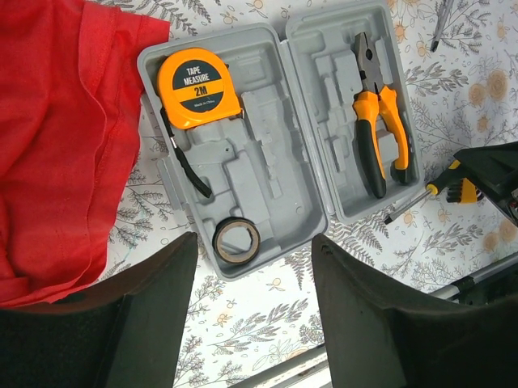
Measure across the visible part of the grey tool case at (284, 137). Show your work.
Actual size ≈ 19.9 cm
Opposite edges: (260, 24), (307, 243)
Size in the image = √((307 − 260)² + (243 − 24)²) = 224 px
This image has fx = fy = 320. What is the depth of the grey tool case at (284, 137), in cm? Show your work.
Distance = focal length × actual size ÷ size in the image = 320 × 19.9 ÷ 224 = 28.4 cm
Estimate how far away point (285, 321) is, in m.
0.328
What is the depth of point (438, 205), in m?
0.390
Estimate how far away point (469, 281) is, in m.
0.425
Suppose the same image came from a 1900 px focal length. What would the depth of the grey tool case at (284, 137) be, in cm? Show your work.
Distance = focal length × actual size ÷ size in the image = 1900 × 19.9 ÷ 224 = 168.8 cm
